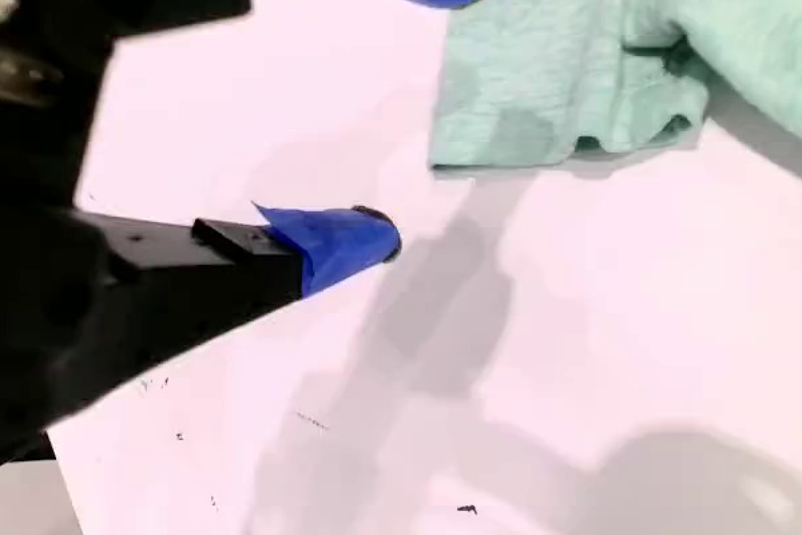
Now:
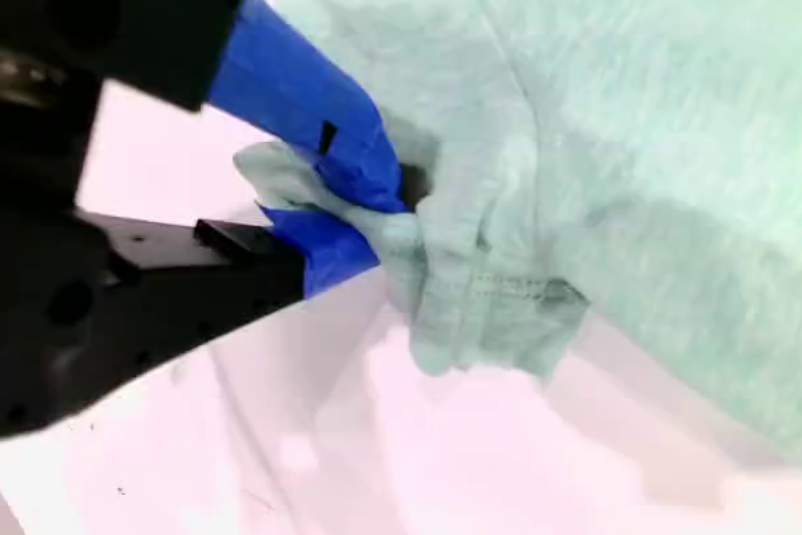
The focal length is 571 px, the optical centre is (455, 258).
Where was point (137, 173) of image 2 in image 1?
[274, 186]
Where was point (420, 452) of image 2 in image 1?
[438, 375]
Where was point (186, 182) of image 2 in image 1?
[307, 187]
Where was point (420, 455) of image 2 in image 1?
[437, 377]
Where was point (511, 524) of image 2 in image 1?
[502, 428]
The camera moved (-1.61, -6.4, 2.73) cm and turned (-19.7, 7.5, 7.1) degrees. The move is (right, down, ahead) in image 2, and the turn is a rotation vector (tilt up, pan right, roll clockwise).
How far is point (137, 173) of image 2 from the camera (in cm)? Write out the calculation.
Match in image 1: (274, 186)
Lens distortion: too large to triangulate
Estimated depth ≈ 15.9 cm
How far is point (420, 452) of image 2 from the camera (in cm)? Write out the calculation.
Match in image 1: (438, 375)
Lens distortion: too large to triangulate
Estimated depth ≈ 12.6 cm
